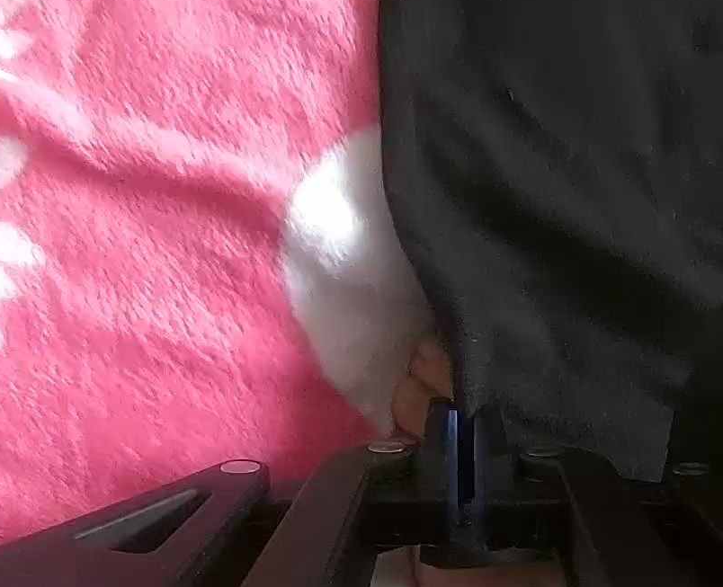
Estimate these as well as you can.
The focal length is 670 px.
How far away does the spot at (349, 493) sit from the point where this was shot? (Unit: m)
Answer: 0.088 m.
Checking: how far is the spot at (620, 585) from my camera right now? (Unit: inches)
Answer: 2.5 in.
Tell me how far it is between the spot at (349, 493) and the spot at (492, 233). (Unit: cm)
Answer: 10.4 cm.
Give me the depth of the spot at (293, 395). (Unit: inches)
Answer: 6.4 in.
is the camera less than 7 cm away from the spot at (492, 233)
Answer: No.
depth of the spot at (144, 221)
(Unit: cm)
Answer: 16.3 cm.
